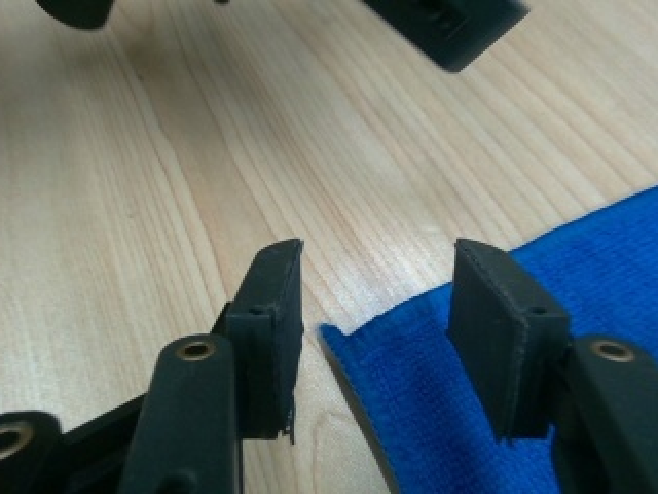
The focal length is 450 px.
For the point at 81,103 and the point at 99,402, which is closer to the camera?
the point at 99,402

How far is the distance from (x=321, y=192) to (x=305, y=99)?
1.71 inches

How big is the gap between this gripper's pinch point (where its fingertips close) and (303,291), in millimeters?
28

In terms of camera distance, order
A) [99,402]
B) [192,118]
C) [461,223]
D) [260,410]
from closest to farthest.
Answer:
1. [260,410]
2. [99,402]
3. [461,223]
4. [192,118]

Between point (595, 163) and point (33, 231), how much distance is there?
0.618 ft

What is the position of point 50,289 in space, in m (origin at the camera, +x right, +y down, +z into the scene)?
(-0.083, 0.013, 0.135)

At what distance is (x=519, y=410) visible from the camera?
0.237 ft

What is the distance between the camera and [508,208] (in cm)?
14.3

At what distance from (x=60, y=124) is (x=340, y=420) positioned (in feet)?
0.481

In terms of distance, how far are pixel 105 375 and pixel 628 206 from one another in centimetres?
16.5

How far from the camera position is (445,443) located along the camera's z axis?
0.109 metres

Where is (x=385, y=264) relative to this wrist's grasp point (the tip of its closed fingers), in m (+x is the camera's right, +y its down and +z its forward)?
(0.005, -0.001, 0.023)

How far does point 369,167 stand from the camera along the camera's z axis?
15.3cm

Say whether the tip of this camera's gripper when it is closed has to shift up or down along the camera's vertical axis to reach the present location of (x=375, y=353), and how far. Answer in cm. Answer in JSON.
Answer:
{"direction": "down", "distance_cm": 2.2}

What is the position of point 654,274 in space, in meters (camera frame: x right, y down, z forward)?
(0.096, 0.008, 0.128)

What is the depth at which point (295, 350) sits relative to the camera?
0.290ft

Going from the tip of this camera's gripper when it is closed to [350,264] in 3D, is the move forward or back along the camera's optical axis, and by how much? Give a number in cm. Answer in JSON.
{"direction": "forward", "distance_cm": 2.3}

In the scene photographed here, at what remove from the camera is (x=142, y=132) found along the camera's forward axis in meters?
0.164

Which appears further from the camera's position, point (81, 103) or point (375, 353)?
point (81, 103)

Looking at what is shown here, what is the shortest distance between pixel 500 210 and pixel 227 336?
10.4 cm

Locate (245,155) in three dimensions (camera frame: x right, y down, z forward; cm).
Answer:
(-2.9, -3.2, 15.7)

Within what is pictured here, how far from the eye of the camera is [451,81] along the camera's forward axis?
0.172 metres

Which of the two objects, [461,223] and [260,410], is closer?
[260,410]

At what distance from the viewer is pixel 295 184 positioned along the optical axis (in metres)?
0.151

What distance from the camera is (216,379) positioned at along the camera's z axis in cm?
6.2

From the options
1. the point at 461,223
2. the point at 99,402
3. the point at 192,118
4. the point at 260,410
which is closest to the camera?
the point at 260,410
